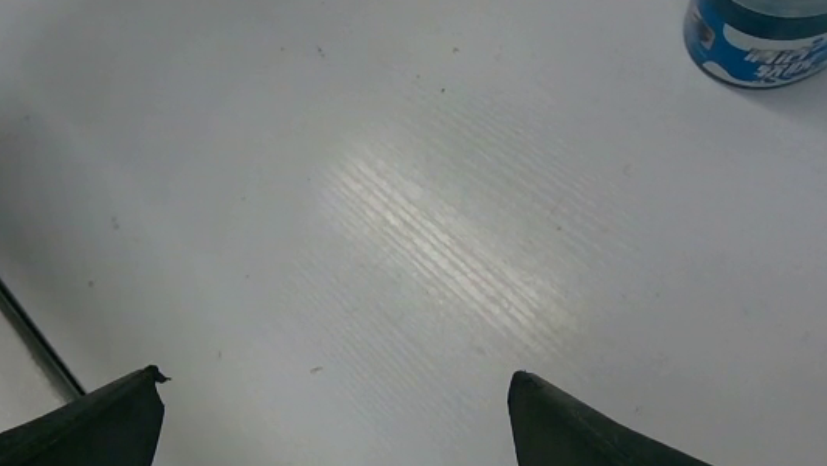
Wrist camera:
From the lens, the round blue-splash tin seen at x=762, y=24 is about 22 cm away.
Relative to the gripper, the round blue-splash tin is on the right.
